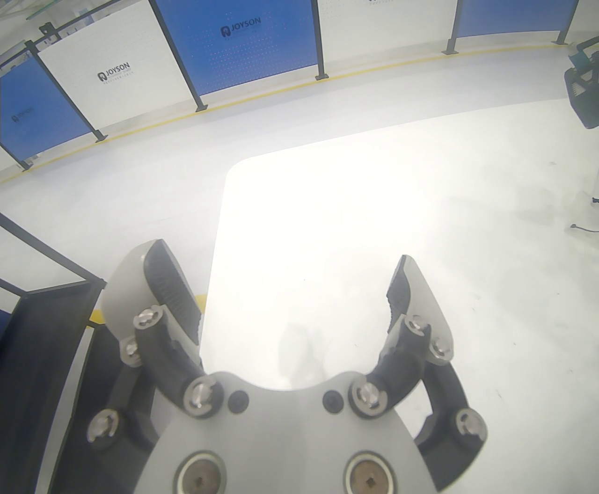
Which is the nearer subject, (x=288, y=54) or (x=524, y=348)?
(x=524, y=348)

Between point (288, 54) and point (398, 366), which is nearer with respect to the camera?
point (398, 366)

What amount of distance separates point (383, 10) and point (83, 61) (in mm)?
3152

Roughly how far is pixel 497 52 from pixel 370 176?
341.2 centimetres

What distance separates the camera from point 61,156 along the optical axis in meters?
2.853

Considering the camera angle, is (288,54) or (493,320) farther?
(288,54)

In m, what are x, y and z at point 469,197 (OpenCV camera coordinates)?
(0.246, -0.068, 0.298)

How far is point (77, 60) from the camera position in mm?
2108

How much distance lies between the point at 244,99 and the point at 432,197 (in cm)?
285.3

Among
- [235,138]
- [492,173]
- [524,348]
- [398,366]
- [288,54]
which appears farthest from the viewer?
[288,54]

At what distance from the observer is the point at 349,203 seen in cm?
33.8

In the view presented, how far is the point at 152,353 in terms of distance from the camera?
0.241 ft

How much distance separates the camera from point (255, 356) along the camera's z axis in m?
0.235

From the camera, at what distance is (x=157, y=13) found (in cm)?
190.6

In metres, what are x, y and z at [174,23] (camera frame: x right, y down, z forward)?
(-1.128, -2.167, 1.990)

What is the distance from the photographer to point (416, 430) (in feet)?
0.556

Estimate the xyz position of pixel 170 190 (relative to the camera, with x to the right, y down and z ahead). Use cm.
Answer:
(-95.8, -44.6, 174.8)

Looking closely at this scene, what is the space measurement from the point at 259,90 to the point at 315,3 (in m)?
0.982

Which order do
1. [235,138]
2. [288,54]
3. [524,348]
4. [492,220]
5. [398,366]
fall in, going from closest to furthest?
[398,366]
[524,348]
[492,220]
[235,138]
[288,54]

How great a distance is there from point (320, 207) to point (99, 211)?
2200 millimetres

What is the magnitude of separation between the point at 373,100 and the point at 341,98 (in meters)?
0.315

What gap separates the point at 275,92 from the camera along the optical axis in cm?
246.5

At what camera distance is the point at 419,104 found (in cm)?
178.2
